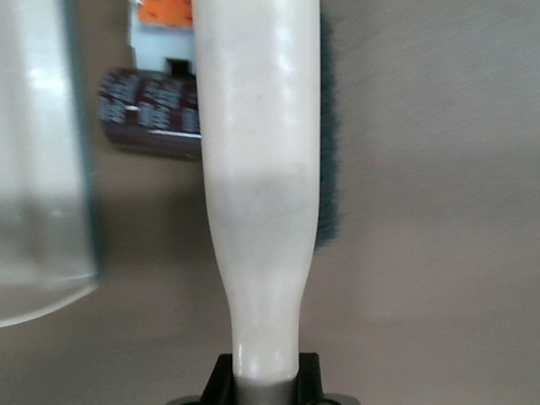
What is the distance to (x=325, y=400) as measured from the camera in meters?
0.12

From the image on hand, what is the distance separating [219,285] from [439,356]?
0.11 meters

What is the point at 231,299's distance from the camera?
0.456 feet

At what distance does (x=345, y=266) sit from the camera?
0.616 feet

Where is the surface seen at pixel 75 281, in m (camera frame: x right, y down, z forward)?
(-0.089, 0.036, 0.194)

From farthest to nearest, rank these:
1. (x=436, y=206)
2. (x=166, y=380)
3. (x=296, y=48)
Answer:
(x=166, y=380) → (x=436, y=206) → (x=296, y=48)

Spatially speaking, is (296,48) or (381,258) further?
(381,258)

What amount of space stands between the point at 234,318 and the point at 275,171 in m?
0.05

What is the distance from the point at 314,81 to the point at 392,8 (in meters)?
0.07

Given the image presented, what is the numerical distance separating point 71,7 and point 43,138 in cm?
5.7

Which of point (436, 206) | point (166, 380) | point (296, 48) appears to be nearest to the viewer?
point (296, 48)

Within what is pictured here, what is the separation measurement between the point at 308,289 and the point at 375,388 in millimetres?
59

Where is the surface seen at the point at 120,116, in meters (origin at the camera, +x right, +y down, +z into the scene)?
(-0.058, -0.033, 0.167)

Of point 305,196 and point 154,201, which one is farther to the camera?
point 154,201

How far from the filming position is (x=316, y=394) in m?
0.12

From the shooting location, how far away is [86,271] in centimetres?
19.4

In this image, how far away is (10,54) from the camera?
18.0cm

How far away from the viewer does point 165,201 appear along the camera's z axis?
0.19 metres

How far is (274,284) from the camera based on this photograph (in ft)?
0.44

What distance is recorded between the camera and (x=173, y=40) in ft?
0.54

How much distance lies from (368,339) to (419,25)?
0.14m

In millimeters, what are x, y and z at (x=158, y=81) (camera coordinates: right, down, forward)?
(-43, -46, 165)

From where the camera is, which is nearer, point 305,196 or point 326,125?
point 305,196
